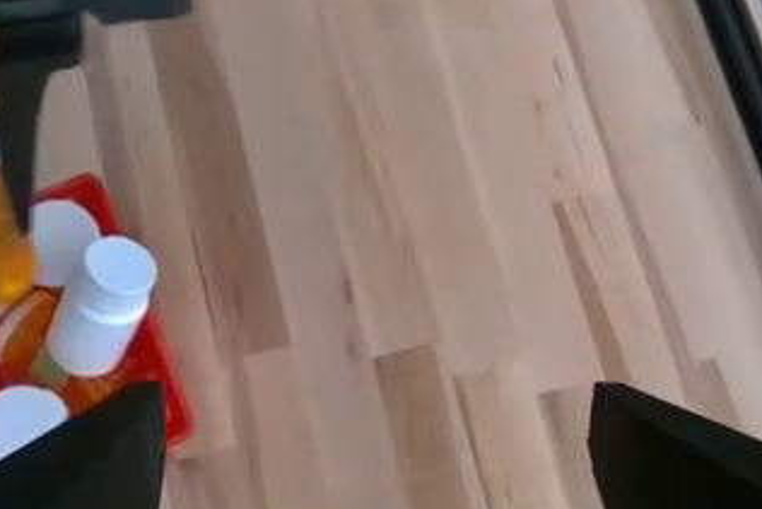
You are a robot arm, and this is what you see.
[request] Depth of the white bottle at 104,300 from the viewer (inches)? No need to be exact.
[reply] around 15 inches
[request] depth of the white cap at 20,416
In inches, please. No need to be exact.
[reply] around 15 inches
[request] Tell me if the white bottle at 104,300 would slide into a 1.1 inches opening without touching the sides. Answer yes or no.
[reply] no
